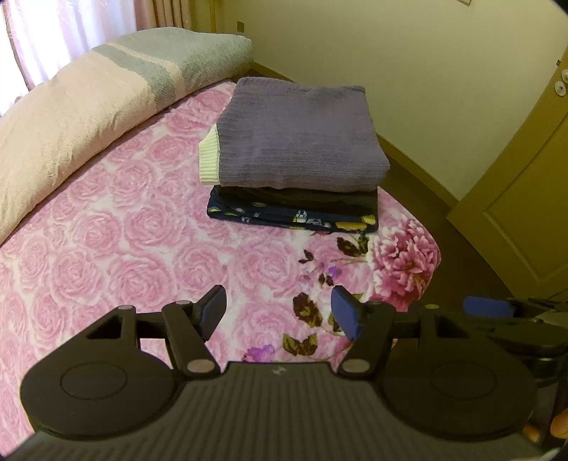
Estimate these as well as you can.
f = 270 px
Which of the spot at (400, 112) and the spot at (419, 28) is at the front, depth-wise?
the spot at (419, 28)
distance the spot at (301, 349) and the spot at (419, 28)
128.8 cm
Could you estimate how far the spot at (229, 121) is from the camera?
40.2 cm
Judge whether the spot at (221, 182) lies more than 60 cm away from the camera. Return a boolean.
false
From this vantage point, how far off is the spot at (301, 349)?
38.8 cm
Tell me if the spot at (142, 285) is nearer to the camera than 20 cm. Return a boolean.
false
